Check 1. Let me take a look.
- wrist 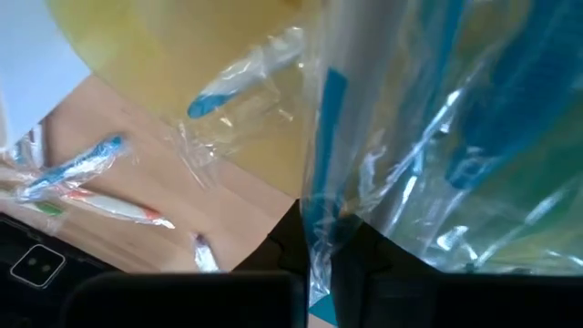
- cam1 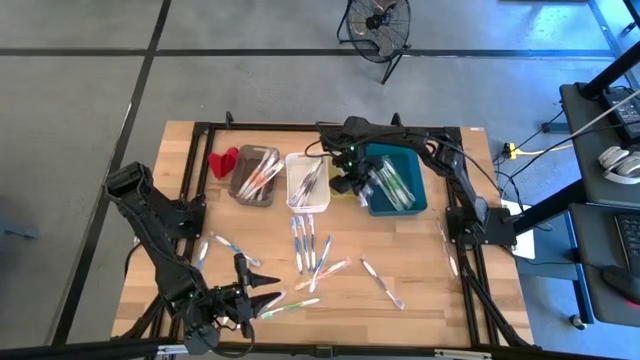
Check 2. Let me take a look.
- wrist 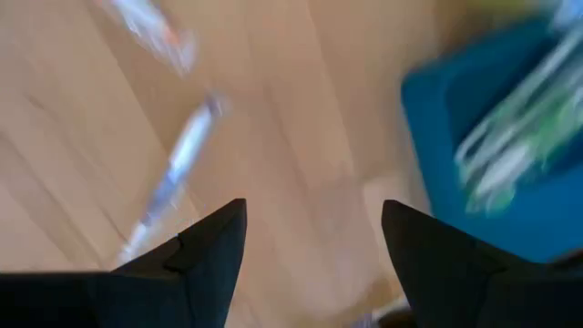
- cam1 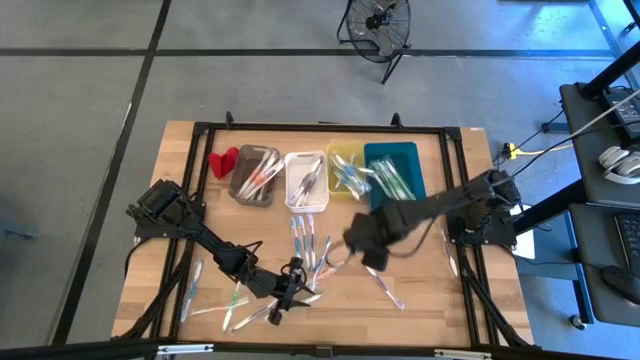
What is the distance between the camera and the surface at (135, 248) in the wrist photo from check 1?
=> I'd say 0.350 m.
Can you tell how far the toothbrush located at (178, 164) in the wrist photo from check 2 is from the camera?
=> Depth: 0.229 m.
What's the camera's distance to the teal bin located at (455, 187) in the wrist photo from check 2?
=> Roughly 0.215 m from the viewpoint.
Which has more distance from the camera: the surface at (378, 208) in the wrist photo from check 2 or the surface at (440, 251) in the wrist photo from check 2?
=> The surface at (378, 208) in the wrist photo from check 2, I'd say.
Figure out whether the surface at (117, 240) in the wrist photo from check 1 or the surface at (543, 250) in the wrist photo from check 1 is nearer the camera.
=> The surface at (543, 250) in the wrist photo from check 1 is in front.
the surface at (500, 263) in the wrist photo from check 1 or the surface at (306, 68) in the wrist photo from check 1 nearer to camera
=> the surface at (306, 68) in the wrist photo from check 1
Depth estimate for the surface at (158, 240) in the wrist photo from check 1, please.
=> Around 0.317 m.
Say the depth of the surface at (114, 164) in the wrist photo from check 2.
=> Somewhere near 0.229 m.
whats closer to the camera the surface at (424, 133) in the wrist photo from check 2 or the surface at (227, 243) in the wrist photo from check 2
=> Going with the surface at (227, 243) in the wrist photo from check 2.
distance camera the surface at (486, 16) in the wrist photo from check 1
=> 0.114 m.
